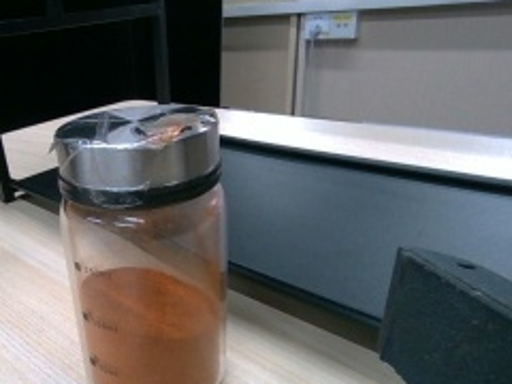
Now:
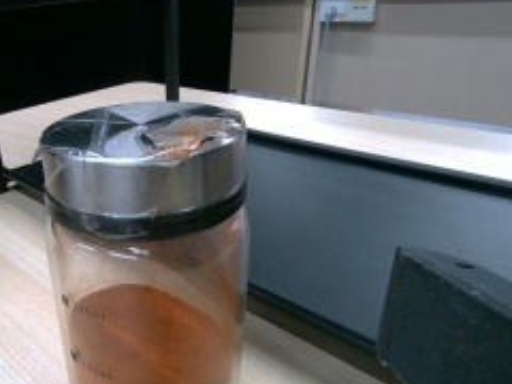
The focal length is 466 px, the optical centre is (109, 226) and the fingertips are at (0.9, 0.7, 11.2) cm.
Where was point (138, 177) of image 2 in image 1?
[133, 158]
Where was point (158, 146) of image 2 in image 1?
[149, 134]
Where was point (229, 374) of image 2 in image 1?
[215, 328]
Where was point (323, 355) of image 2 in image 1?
[301, 323]
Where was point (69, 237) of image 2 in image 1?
[79, 214]
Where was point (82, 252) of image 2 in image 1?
[90, 225]
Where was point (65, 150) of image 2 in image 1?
[75, 141]
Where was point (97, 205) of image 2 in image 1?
[102, 182]
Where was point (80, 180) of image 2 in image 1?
[88, 163]
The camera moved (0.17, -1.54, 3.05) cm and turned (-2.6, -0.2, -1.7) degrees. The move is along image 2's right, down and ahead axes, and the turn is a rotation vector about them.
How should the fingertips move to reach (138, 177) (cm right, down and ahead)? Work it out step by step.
Match in image 1: (133, 158)
Lens distortion: small
Without the rotation = (133, 158) rotated by (2.6, 0.2, 1.7) degrees = (137, 137)
Shift in y = 137 - 177 = -40 px
Pixels from centre = 137 - 226 = -89 px
Depth = (focal length * move down - pixels from centre * move ahead) / shift = (466 * (-1.54) - (-89) * 3.05) / (-40) = (-717.64 - (-271.45)) / (-40) = -446.19 / (-40) = 11.2 cm
Right of the camera = (x - centre x) * depth / focal length = (138 - 109) * 11.2 / 466 = 0.7 cm
Down from the camera = (y - centre y) * depth / focal length = (177 - 226) * 11.2 / 466 = -1.2 cm
From the fingertips = (right, down, depth) - fingertips = (0.7, -1.2, 11.2) - (0.9, 0.7, 11.2) = (-0.2, -1.9, 0.0) cm
Between the fingers? maybe
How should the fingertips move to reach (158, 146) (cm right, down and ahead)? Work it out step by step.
Match in image 1: (149, 134)
Lens distortion: small
Without the rotation = (149, 134) rotated by (2.6, 0.2, 1.7) degrees = (154, 113)
Shift in y = 113 - 146 = -33 px
Pixels from centre = 113 - 226 = -113 px
Depth = (focal length * move down - pixels from centre * move ahead) / shift = (466 * (-1.54) - (-113) * 3.05) / (-33) = (-717.64 - (-344.65)) / (-33) = -372.99 / (-33) = 11.3 cm
Right of the camera = (x - centre x) * depth / focal length = (158 - 109) * 11.3 / 466 = 1.2 cm
Down from the camera = (y - centre y) * depth / focal length = (146 - 226) * 11.3 / 466 = -1.9 cm
From the fingertips = (right, down, depth) - fingertips = (1.2, -1.9, 11.3) - (0.9, 0.7, 11.2) = (0.3, -2.6, 0.1) cm
Between the fingers? no
